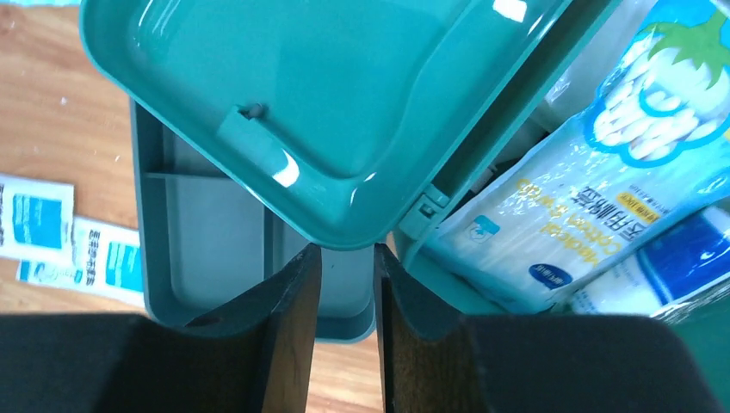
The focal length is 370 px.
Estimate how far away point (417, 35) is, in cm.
14.5
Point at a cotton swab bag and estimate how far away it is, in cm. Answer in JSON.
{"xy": [627, 169], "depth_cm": 16.7}
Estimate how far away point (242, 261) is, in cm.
26.4
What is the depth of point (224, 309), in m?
0.083
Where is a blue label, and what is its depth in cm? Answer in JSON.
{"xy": [36, 212], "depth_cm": 25.4}
